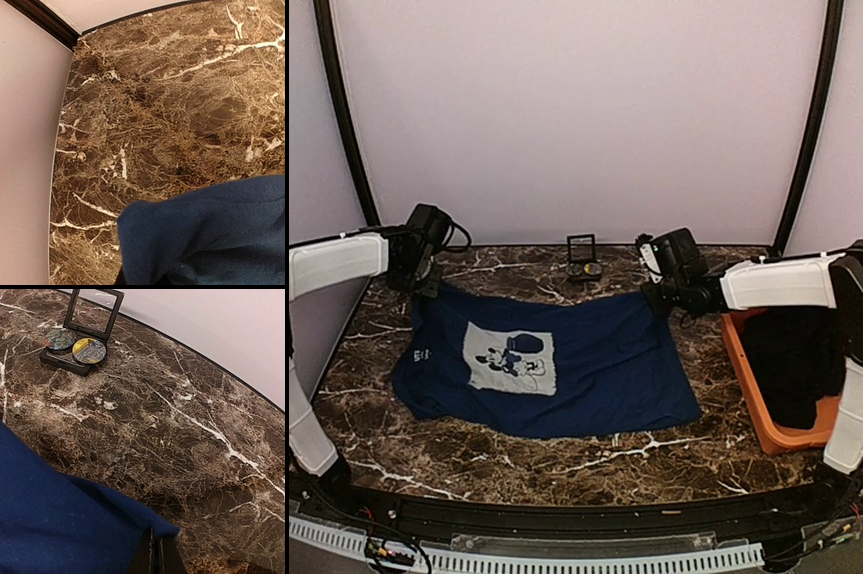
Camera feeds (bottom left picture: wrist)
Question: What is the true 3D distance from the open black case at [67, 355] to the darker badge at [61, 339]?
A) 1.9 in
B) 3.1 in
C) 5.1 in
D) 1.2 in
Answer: D)

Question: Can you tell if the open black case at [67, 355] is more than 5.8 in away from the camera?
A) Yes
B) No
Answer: A)

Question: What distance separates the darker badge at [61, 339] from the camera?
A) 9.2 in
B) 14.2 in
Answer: A)

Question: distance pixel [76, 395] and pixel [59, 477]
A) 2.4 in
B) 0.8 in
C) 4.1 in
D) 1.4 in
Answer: C)

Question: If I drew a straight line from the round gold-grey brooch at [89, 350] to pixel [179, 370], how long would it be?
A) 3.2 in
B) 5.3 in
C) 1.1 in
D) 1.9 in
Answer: B)

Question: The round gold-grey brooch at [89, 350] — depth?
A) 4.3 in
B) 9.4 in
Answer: B)

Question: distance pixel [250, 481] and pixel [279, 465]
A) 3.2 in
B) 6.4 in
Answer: A)

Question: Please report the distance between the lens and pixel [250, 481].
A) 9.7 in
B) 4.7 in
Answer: A)

